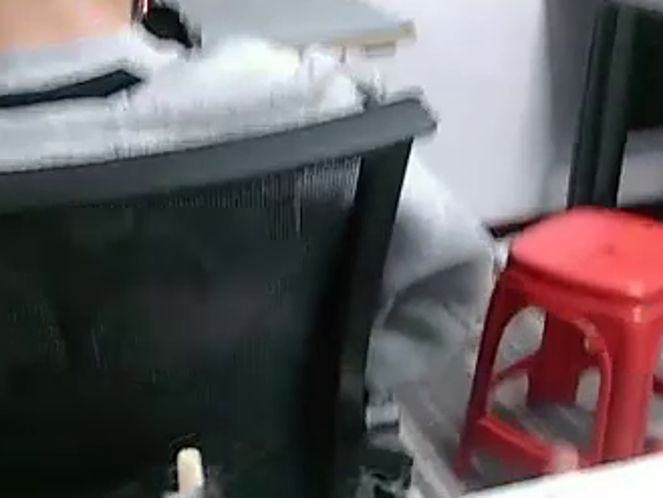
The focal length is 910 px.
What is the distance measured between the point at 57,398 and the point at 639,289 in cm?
89.9

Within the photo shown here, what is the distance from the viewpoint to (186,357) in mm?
535

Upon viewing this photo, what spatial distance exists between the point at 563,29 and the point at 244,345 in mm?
1694

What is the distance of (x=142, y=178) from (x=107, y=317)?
90 mm

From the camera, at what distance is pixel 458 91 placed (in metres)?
2.090

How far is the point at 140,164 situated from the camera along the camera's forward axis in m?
0.465

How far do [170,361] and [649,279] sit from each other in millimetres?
887

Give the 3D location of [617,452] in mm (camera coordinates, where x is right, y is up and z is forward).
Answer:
(393, -282, 1293)

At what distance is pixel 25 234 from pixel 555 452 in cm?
110.9

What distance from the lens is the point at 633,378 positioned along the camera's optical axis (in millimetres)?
1248

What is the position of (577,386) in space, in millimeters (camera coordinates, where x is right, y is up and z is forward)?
(398, -225, 1527)

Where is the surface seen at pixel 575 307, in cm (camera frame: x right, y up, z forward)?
(32.5, -8.0, 126.7)

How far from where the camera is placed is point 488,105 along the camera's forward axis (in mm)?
2121

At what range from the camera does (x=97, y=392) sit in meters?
0.530

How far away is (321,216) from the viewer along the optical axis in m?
0.526

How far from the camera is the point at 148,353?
52.5 cm

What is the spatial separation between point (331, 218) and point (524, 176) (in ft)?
5.755

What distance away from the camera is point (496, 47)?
6.742ft
